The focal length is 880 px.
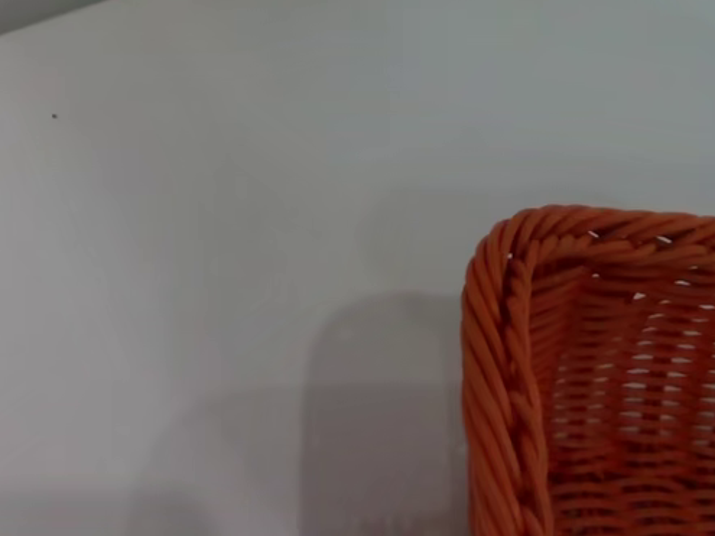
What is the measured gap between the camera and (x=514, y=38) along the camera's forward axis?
0.378 m

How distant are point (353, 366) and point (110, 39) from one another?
0.178 metres

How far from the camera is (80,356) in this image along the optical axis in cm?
28.4

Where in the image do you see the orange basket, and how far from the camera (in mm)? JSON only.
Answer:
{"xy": [620, 425], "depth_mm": 292}

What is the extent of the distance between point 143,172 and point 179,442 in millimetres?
109

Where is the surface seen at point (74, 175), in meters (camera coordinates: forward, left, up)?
(0.325, 0.105, 0.034)

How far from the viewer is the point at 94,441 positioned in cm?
26.9

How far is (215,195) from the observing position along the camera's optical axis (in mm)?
322

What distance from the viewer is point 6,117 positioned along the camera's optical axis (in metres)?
0.339

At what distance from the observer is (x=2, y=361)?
28.3cm

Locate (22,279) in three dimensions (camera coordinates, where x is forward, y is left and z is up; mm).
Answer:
(299, 115, -4)

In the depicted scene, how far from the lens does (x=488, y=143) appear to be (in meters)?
0.343

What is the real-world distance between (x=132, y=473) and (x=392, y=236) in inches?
4.76

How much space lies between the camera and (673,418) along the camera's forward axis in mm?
293

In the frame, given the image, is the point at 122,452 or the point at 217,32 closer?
the point at 122,452

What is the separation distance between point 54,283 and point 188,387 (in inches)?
2.44
